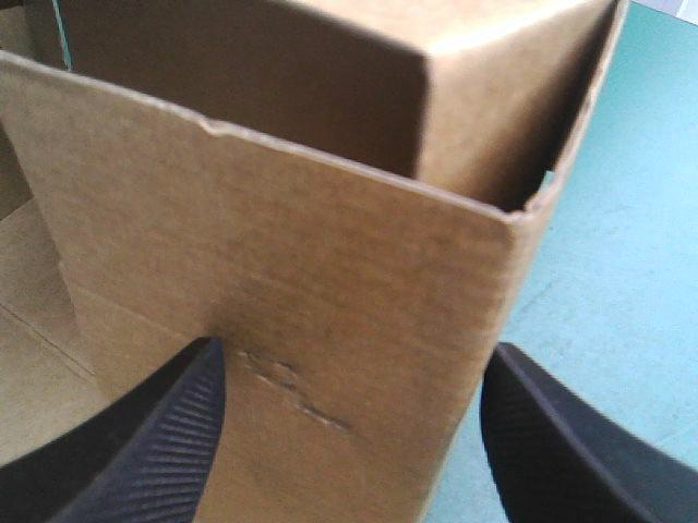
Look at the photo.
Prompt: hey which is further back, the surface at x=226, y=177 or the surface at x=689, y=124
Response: The surface at x=689, y=124

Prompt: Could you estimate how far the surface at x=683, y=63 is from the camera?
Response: 389 mm

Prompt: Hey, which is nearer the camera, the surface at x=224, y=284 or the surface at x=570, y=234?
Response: The surface at x=224, y=284

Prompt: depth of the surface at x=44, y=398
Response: 255 mm

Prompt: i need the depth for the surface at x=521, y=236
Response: 76 mm

